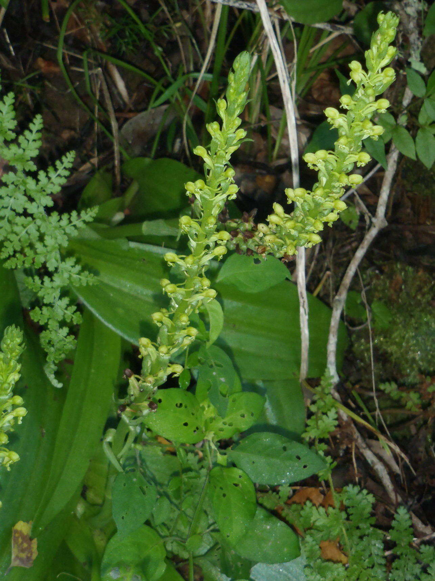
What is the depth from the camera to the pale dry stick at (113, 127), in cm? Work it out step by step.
Edges: (100, 68), (119, 185)
Physical size across the line of sight ~ 7.5 cm
Size in the image = sqrt((119 - 100)**2 + (185 - 68)**2) = 119 px
Focal length ~ 1130 px
Distance from the camera = focal length * physical size / size in the image = 1130 * 7.5 / 119 = 71.2 cm
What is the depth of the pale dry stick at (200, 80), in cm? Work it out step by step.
Edges: (218, 2), (184, 148)
Physical size across the line of sight ~ 8.8 cm
Size in the image = sqrt((218 - 184)**2 + (148 - 2)**2) = 150 px
Distance from the camera = focal length * physical size / size in the image = 1130 * 8.8 / 150 = 66.3 cm
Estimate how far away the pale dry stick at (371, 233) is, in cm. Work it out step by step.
Edges: (412, 94), (327, 369)
Physical size across the line of sight ~ 17.5 cm
Size in the image = sqrt((412 - 327)**2 + (369 - 94)**2) = 288 px
Distance from the camera = focal length * physical size / size in the image = 1130 * 17.5 / 288 = 68.7 cm
